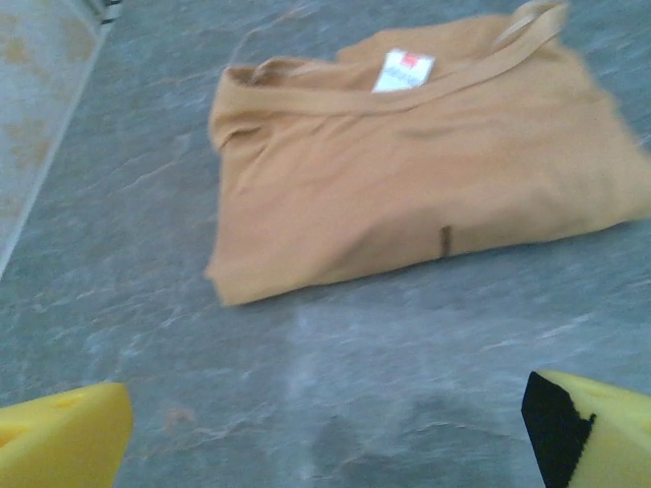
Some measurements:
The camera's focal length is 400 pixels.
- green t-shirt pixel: not in frame
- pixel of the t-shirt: (408, 173)
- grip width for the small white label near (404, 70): 0.027 metres
